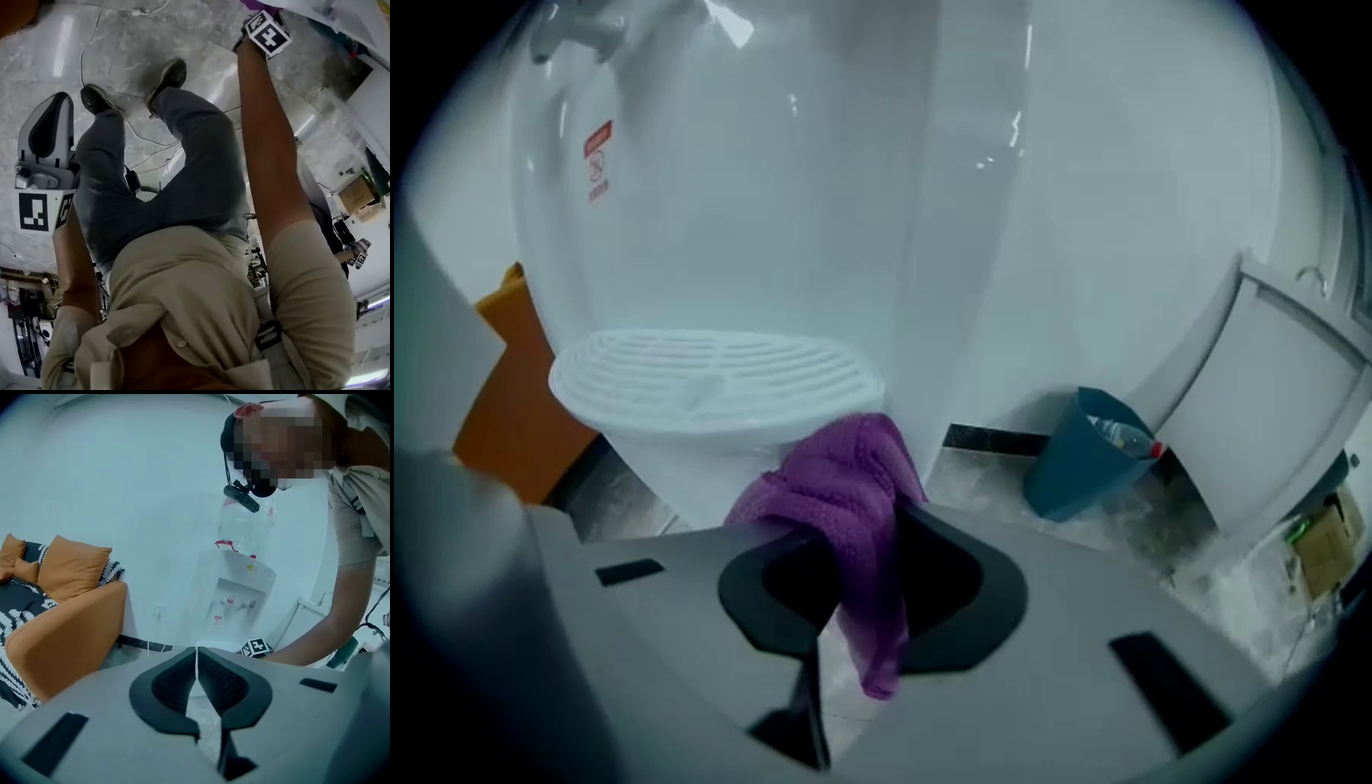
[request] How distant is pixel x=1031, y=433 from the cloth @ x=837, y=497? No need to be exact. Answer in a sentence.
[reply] My estimate is 65 cm.
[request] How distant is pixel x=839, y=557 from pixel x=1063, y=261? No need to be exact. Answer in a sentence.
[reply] My estimate is 50 cm.
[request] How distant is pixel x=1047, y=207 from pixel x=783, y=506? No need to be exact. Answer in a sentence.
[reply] My estimate is 50 cm.
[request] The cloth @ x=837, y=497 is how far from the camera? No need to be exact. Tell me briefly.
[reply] 8 cm.
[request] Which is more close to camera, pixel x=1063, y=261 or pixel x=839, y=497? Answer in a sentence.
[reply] That's pixel x=839, y=497.
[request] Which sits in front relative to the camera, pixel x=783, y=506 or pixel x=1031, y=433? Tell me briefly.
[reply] Pixel x=783, y=506.
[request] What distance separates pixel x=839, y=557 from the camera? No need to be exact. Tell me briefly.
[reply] Somewhere near 8 cm.
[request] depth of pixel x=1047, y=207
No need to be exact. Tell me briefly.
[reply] Around 28 cm.
